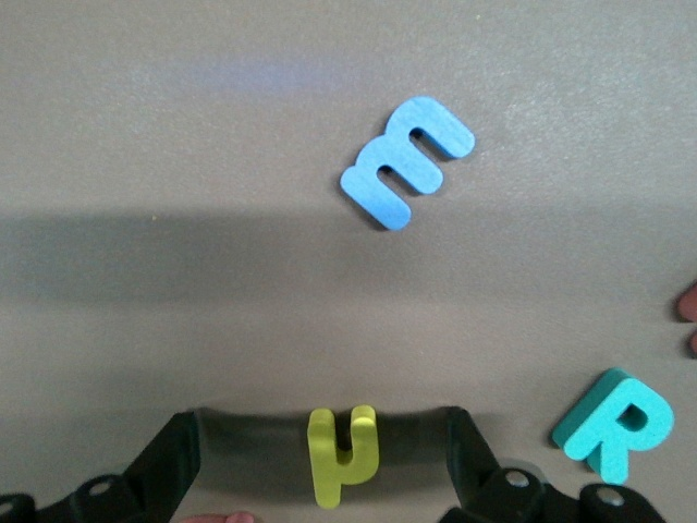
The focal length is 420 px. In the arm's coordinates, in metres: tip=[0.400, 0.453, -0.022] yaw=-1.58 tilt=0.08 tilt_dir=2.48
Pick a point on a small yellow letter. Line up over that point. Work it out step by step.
Small yellow letter: at (325, 462)
Where the gripper would land: (323, 416)
Offset right in the picture ~ 0.003 m
Offset up in the picture ~ -0.003 m
Picture right, in the arm's axes = (cos(yaw), sin(yaw)) = (cos(-1.58), sin(-1.58)) = (-0.009, -1.000)
Picture up, in the arm's axes = (-sin(yaw), cos(yaw)) = (1.000, -0.009)
Move = offset right * picture right + offset up * picture up = 0.003 * (-0.009, -1.000) + (-0.003) * (1.000, -0.009) = (-0.003, -0.003) m
Goal = tip + move = (0.400, 0.453) + (-0.003, -0.003) = (0.397, 0.450) m
Distance to move = sqrt((-0.003)**2 + (-0.003)**2) = 0.004 m
Lined up already (within 0.02 m)? 0.004 < 0.02, so yes
